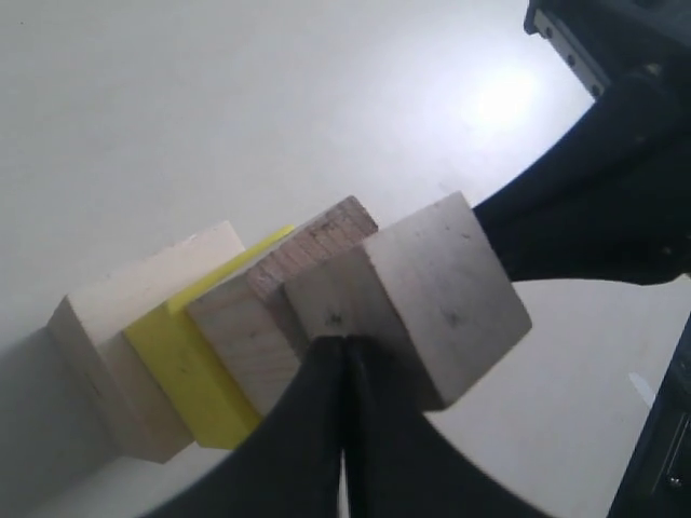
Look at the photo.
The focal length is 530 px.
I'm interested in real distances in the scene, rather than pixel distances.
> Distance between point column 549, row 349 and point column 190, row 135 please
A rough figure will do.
36 cm
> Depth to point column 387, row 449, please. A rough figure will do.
7 cm
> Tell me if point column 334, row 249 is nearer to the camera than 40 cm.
Yes
